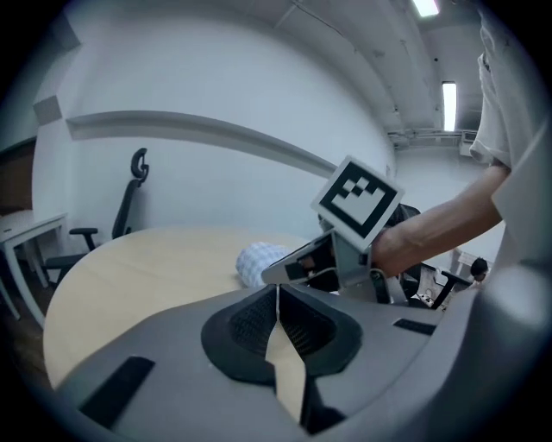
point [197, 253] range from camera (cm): 39
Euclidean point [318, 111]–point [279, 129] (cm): 64
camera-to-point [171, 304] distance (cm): 18
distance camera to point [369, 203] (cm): 10
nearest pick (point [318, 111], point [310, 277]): point [310, 277]
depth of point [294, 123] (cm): 109
